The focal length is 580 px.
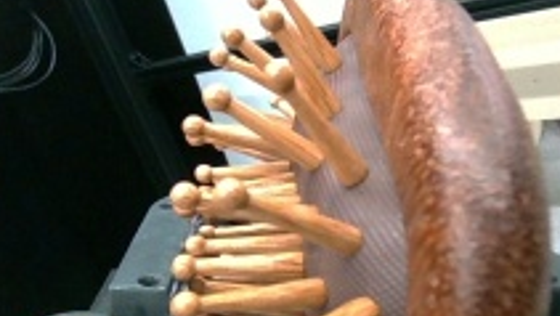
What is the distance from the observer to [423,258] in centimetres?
6.2

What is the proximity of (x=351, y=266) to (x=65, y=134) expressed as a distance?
1.495 meters

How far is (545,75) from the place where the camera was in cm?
128.4

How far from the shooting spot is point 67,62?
4.770ft

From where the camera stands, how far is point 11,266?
136.5cm

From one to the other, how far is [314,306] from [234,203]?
2.0 centimetres

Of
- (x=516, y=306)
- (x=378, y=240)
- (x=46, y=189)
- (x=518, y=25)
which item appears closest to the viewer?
(x=516, y=306)

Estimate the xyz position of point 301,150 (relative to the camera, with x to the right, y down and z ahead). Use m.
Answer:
(0.003, -0.001, 0.093)

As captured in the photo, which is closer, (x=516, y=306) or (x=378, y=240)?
(x=516, y=306)

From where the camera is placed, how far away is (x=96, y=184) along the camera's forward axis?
5.052 feet

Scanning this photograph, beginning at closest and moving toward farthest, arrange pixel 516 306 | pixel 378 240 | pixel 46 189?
pixel 516 306 < pixel 378 240 < pixel 46 189

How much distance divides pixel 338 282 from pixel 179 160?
4.871 feet

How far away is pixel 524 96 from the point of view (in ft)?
4.378

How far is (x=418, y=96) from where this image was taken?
6.9 cm

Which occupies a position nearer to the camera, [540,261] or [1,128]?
[540,261]

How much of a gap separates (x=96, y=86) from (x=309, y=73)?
151.2 cm

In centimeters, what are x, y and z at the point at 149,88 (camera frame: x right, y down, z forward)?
(-32.9, -17.2, 146.3)

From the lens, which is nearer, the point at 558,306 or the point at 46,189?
the point at 558,306

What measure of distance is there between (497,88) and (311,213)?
3.0 centimetres

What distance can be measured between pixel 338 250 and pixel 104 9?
140.7cm

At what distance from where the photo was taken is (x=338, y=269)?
84 mm

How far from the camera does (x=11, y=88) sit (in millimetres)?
1369

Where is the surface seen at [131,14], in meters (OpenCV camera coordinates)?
(-0.355, -0.339, 1.392)
